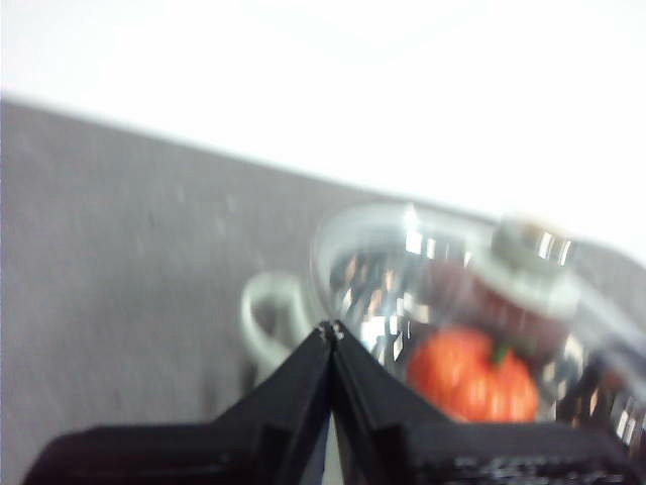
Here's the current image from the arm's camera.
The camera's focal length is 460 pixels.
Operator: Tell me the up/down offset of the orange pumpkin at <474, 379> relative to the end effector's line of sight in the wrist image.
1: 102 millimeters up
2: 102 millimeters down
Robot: 2
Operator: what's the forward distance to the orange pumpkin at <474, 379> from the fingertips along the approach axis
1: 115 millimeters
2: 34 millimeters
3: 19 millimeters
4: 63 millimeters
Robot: 1
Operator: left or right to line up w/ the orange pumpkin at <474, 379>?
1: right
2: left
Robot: 1
